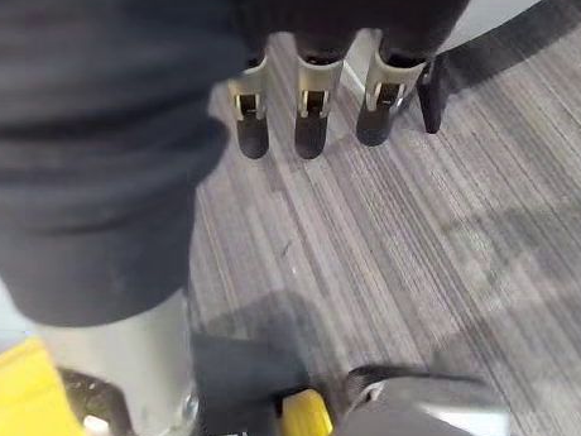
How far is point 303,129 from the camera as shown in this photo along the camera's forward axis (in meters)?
0.195

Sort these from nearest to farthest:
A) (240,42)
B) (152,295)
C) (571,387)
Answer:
(240,42) → (152,295) → (571,387)

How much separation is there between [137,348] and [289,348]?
63.1 cm

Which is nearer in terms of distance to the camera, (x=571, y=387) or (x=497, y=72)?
(x=571, y=387)

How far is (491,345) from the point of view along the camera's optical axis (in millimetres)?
547

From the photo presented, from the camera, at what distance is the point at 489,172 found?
2.066 feet

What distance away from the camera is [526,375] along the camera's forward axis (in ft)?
1.705

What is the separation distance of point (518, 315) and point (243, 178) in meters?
0.583

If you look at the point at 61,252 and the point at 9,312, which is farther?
the point at 9,312

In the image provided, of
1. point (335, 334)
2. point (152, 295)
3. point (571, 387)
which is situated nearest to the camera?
point (152, 295)

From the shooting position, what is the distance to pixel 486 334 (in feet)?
1.823

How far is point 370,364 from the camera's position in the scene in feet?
2.006

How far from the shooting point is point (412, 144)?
70.6 centimetres

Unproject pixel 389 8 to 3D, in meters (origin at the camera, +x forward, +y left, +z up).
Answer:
(0.066, -0.016, 0.034)

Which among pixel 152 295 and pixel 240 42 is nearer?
pixel 240 42

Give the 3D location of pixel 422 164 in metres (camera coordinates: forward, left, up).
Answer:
(0.684, -0.223, 0.089)

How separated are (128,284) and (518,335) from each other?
59.5cm

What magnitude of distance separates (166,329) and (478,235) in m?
0.603

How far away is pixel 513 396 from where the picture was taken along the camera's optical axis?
0.517 m

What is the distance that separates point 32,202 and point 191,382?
0.267 feet

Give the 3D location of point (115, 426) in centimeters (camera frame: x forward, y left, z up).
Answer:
(10.7, 5.2, -6.3)

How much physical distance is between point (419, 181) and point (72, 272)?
66.5 cm

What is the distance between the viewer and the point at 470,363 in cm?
55.1
